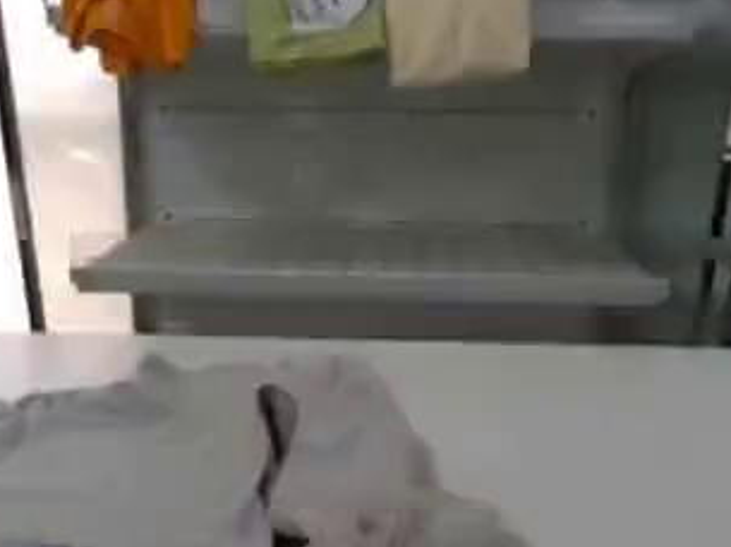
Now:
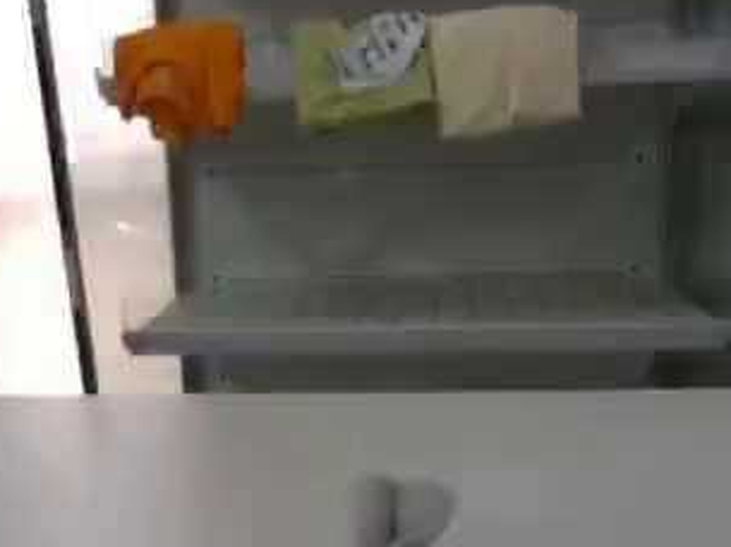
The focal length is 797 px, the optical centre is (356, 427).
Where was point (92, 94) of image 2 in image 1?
[39, 22]
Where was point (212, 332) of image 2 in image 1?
[161, 271]
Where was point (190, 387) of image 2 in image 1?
[141, 327]
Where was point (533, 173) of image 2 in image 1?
[486, 124]
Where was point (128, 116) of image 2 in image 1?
[76, 46]
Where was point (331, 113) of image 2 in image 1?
[284, 55]
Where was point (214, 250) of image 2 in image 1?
[166, 188]
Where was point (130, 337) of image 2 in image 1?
[77, 273]
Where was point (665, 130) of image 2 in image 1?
[616, 89]
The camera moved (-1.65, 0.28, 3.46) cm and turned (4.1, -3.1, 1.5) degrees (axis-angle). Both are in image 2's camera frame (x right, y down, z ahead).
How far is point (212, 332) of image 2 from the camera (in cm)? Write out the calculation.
Match in image 1: (161, 271)
Lens distortion: small
Without the rotation = (161, 271) rotated by (-4.1, 3.1, -1.5) degrees = (205, 335)
Parallax in x = 205 - 212 = -7 px, too small to triangulate
Depth ≈ 120.3 cm
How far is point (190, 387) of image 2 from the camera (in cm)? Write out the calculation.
Match in image 1: (141, 327)
Lens distortion: small
Without the rotation = (141, 327) rotated by (-4.1, 3.1, -1.5) degrees = (186, 390)
Parallax in x = 186 - 190 = -4 px, too small to triangulate
Depth ≈ 159.9 cm
